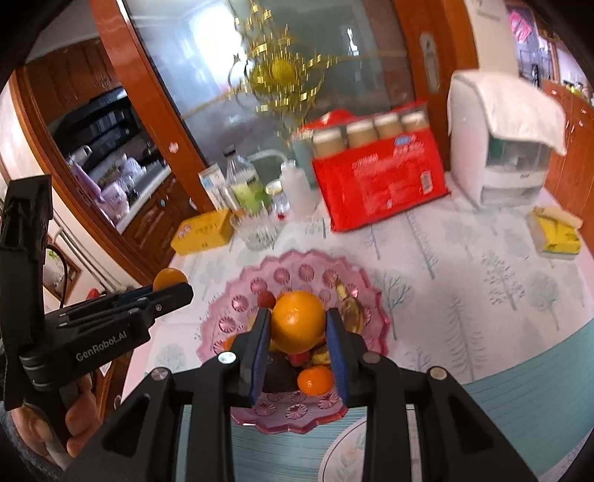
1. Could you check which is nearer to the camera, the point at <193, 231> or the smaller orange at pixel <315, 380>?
Should be the smaller orange at pixel <315, 380>.
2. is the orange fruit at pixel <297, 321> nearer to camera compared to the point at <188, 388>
No.
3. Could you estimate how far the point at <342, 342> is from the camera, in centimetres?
It's roughly 8.9 cm from the lens.
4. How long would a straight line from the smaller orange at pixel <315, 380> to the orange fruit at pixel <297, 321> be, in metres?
That's roughly 0.172 m.
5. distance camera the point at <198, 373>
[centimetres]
I'd say 6.6 cm.
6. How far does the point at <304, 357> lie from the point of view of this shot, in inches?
10.4 in.
